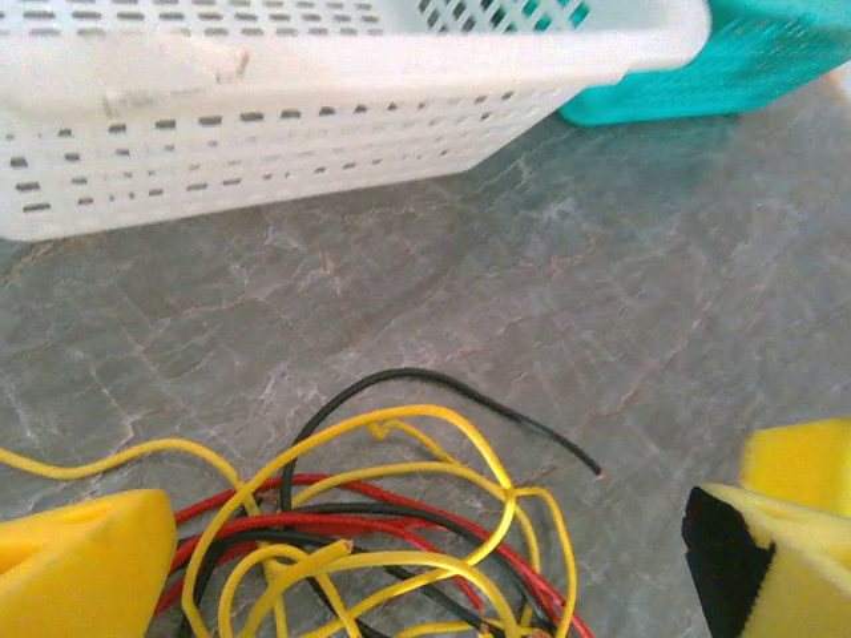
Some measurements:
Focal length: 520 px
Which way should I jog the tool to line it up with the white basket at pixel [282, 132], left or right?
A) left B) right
A

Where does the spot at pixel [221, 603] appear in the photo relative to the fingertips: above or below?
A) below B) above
A

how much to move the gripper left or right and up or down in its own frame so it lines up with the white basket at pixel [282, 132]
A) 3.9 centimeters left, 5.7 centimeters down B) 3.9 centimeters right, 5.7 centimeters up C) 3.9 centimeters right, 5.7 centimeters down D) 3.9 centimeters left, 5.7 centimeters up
D

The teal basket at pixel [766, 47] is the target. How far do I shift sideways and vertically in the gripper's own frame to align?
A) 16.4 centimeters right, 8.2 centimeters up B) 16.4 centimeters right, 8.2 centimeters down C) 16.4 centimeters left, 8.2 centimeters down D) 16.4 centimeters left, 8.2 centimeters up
A

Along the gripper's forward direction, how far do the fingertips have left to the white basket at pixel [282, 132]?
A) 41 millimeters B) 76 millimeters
B

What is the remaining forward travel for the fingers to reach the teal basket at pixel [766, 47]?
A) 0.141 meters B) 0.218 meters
B

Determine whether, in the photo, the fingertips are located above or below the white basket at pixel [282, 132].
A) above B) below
B

